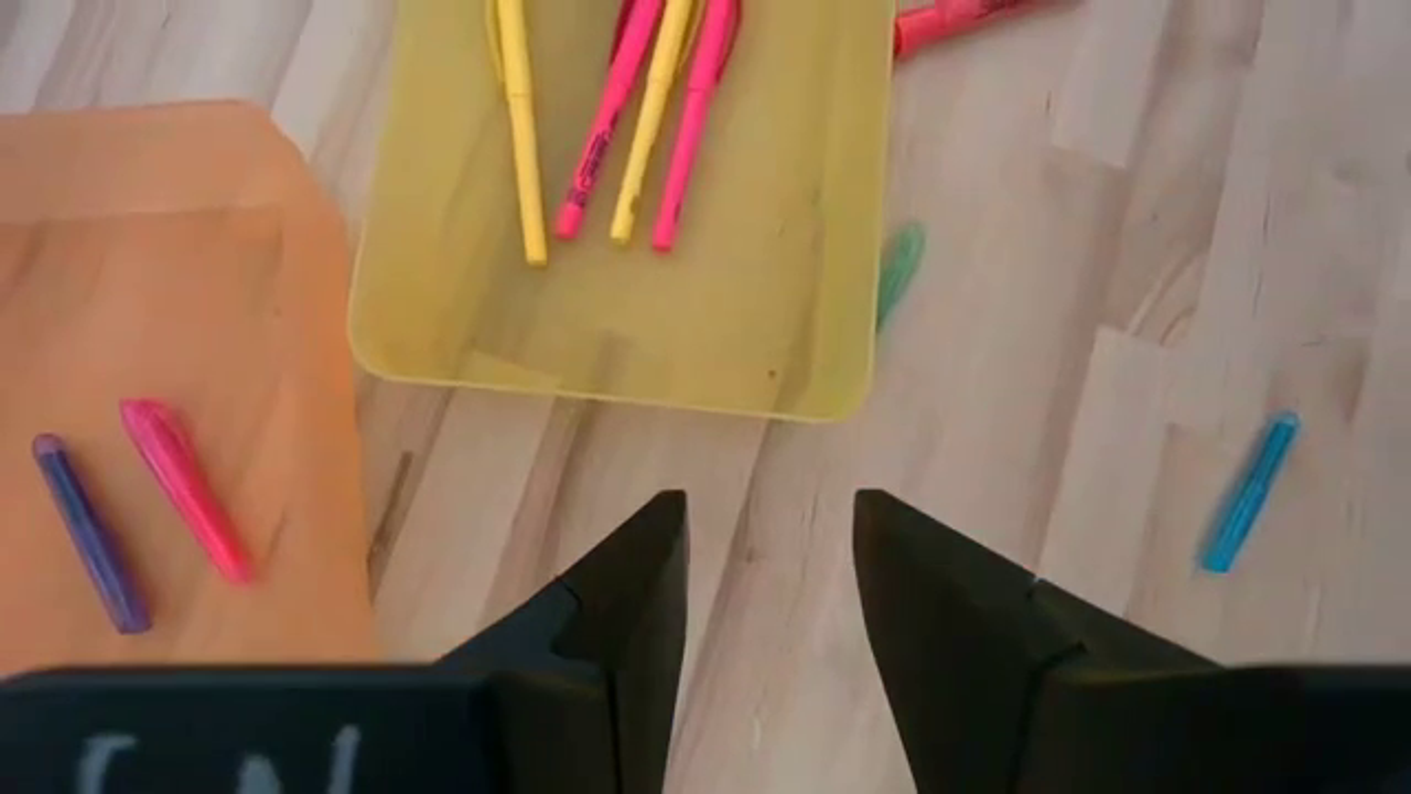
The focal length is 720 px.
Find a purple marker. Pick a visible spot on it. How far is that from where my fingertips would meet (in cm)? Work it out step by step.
Where the fingertips would meet: at (777, 528), depth: about 11.0 cm
Purple marker: at (91, 561), depth: about 28.1 cm
Ahead = object depth - fingertip depth = 28.1 - 11.0 = 17.1 cm
Right of the fingertips: about -25.7 cm
Down from the fingertips: about 4.4 cm
Distance = sqrt(ahead^2 + right^2 + down^2) = sqrt(17.1^2 + (-25.7)^2 + 4.4^2) = 31.2 cm
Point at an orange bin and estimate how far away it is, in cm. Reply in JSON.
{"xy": [164, 287], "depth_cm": 30.3}
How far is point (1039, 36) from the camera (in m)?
0.355
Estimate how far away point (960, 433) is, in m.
0.331
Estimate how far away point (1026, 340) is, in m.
0.338
